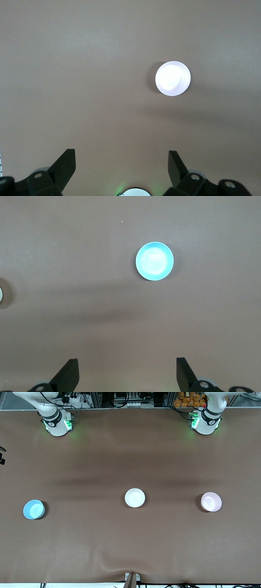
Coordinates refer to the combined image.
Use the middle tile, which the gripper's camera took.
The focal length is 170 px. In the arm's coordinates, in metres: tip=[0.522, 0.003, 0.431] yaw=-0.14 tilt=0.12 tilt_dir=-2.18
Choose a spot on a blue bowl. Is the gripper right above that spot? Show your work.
Blue bowl: pixel (154, 261)
Going straight down, the gripper lands at: (141, 289)
Gap right in the picture ≈ 0.048 m
Gap up in the picture ≈ 0.097 m
Picture right, in the arm's axes = (cos(yaw), sin(yaw)) = (cos(-0.14), sin(-0.14)) = (0.990, -0.140)
Picture up, in the arm's axes = (-sin(yaw), cos(yaw)) = (0.140, 0.990)
Move = gap right × picture right + gap up × picture up = 0.048 × (0.990, -0.140) + 0.097 × (0.140, 0.990) = (0.061, 0.089) m
Target = tip + move = (0.522, 0.003) + (0.061, 0.089) = (0.583, 0.092) m
Distance to move = √(0.061² + 0.089²) = 0.108 m
Lined up (within 0.02 m)? 0.108 ≥ 0.02, so no
